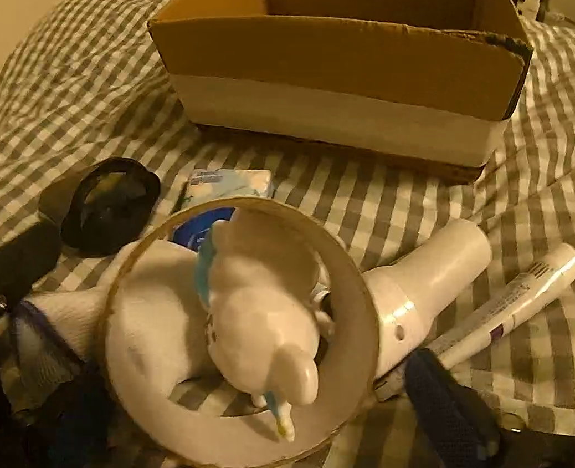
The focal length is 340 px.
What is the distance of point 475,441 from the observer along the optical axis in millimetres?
56

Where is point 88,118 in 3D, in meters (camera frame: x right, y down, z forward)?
(-0.171, -0.103, 0.248)

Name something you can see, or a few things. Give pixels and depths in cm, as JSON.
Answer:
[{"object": "white tube", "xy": [507, 305], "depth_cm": 11.9}, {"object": "blue-white tissue pack", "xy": [230, 183], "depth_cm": 19.3}, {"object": "black pouch", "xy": [106, 205], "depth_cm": 19.1}, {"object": "open cardboard box", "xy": [341, 61], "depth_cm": 15.0}]

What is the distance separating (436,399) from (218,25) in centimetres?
18.4

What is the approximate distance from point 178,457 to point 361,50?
0.597 ft

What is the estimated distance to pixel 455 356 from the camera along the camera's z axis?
0.114 meters

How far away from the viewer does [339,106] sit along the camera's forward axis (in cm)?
17.7

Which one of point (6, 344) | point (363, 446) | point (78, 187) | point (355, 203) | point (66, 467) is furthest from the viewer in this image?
point (355, 203)

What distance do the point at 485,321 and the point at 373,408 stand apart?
58 mm

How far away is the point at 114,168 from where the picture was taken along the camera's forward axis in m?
0.178

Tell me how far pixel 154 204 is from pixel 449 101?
183 mm

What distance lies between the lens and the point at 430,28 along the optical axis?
0.262m

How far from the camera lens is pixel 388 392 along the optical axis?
0.114 m

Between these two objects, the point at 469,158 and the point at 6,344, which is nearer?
the point at 6,344

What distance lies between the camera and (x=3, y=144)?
0.672 feet

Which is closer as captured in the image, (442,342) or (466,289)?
(442,342)

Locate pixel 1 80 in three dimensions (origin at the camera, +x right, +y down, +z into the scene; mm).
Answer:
(-380, -216, 303)

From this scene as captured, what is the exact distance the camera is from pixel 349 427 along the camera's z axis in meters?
0.104
